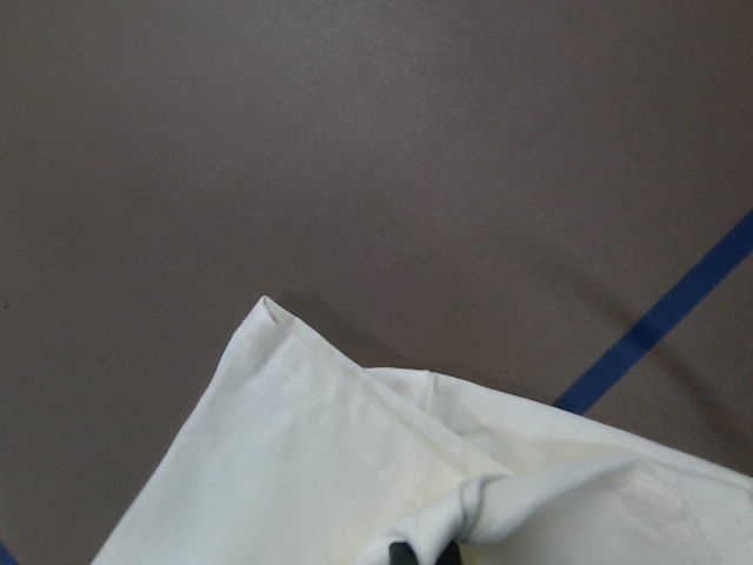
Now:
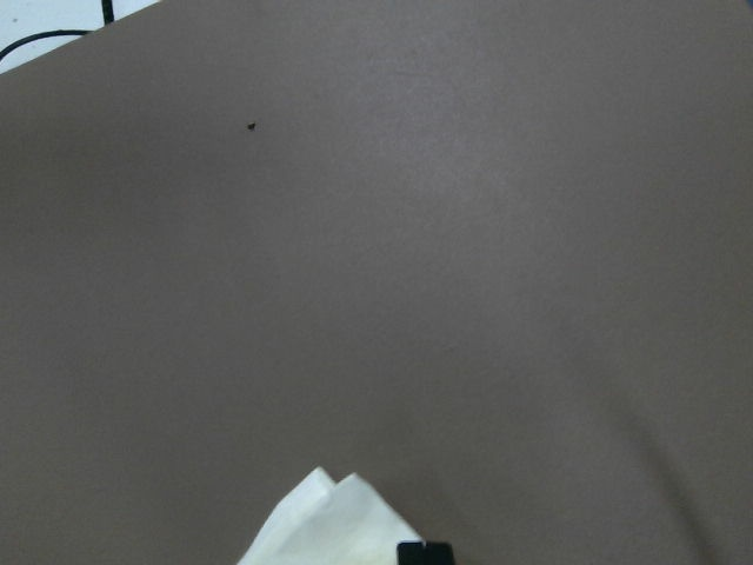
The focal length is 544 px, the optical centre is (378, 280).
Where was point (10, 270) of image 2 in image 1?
out of view
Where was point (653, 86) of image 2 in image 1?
out of view
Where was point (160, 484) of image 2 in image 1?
[23, 230]
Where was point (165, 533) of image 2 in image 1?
[42, 267]
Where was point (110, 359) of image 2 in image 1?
out of view
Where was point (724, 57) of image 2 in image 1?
out of view
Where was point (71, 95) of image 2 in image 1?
out of view
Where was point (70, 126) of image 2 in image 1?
out of view
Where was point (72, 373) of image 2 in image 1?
out of view
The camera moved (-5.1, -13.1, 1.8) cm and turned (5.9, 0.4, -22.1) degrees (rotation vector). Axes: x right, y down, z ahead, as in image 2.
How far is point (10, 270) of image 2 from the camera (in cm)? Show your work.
Same point in image 1: out of view, so can't triangulate
Depth by eye ≈ 23.4 cm
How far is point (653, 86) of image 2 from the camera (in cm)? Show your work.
Same point in image 1: out of view, so can't triangulate
Depth by eye ≈ 22.6 cm
